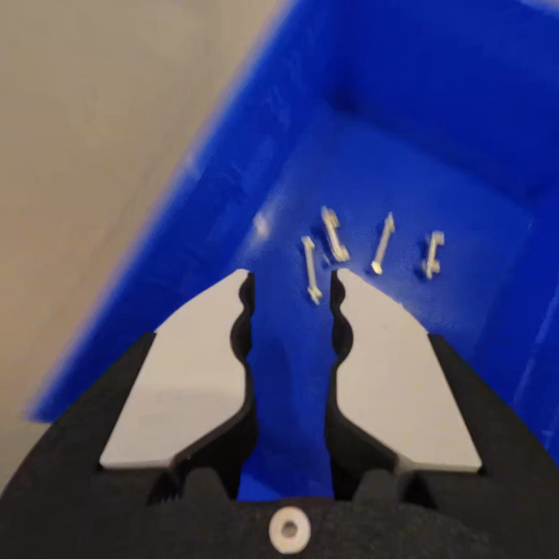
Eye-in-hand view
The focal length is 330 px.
est. distance the slim long bolt at [382, 243] to the short bolt at [432, 253]: 4 centimeters
the blue bin at [456, 94] range from camera: 22 centimeters
the thicker bolt at [334, 234] depth (from camera): 23 centimeters
camera depth of the short bolt at [432, 253]: 23 centimeters
Distance (the thicker bolt at [334, 234], the blue bin at [456, 94]): 12 centimeters
farther target (the spot at [334, 273], the spot at [234, 535]): The spot at [334, 273]
camera-to-slim long bolt at [382, 243] distance: 24 centimeters
point-to-point distance the spot at [263, 462]–the spot at [234, 535]: 19 centimeters
